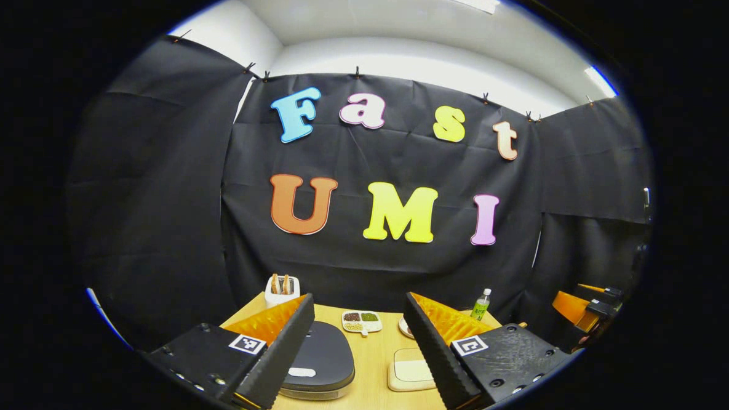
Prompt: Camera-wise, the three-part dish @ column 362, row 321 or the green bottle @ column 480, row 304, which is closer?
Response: green bottle

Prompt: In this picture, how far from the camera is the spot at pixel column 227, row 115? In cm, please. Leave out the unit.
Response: 72.6

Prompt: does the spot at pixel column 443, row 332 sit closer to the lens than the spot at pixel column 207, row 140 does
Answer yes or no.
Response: yes

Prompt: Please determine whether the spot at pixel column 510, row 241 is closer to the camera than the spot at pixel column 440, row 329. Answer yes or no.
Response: no

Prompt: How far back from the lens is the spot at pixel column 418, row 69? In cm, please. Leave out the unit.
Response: 91.3

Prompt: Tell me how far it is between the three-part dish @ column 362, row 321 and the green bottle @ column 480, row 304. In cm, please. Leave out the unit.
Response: 44.8

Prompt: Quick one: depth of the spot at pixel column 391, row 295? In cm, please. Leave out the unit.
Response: 84.2

